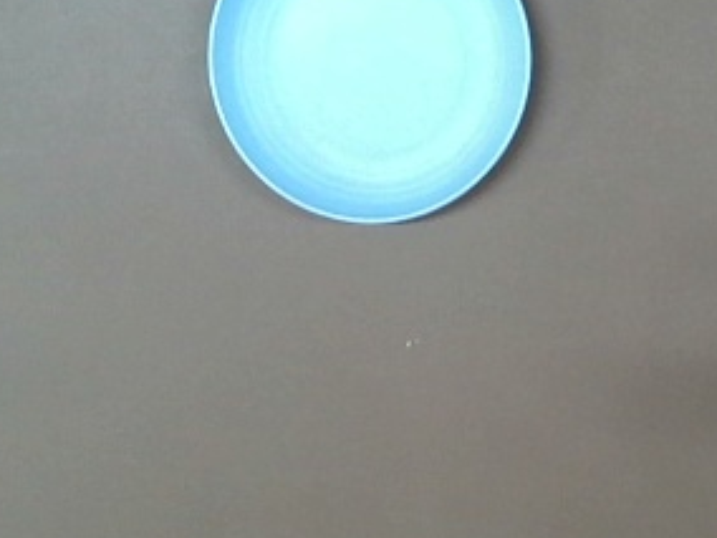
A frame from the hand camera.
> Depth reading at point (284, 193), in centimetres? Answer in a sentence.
Point (284, 193) sits about 62.1 centimetres away.
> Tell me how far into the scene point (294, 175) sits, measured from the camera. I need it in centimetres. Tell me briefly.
Somewhere near 62.6 centimetres.
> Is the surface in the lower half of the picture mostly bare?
Yes, mostly bare
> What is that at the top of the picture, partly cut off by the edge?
It is a light blue plate.
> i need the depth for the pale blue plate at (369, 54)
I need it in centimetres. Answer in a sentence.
The depth is 61.6 centimetres.
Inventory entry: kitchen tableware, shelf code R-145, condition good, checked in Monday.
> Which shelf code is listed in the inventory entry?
R-145
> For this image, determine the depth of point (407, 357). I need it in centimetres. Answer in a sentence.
It's about 64.7 centimetres away.
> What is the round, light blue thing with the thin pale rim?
A plate
